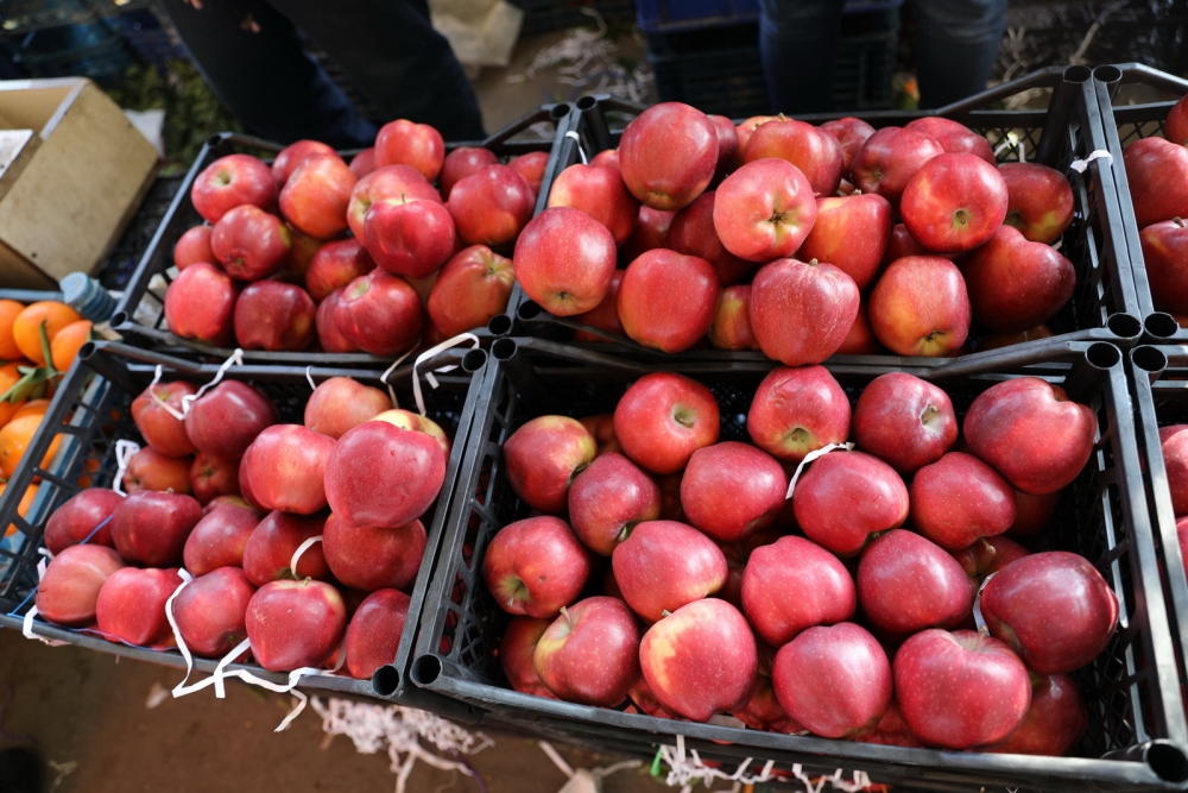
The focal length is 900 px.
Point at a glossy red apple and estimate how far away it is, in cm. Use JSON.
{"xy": [960, 688], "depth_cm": 49.6}
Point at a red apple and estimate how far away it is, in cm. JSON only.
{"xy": [1051, 610], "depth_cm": 50.7}
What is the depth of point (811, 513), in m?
0.585
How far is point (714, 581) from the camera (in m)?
0.580
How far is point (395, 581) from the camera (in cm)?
66.1
